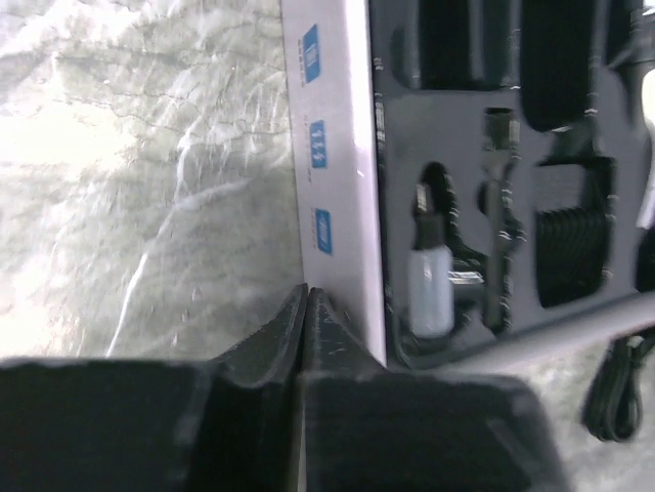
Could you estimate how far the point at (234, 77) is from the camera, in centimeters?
15.4 cm
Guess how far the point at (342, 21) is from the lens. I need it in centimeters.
11.4 cm
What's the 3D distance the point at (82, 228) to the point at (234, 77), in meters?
0.079 m
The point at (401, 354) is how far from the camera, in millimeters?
135 mm
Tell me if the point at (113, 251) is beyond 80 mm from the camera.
yes
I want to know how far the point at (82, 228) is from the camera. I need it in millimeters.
141 mm
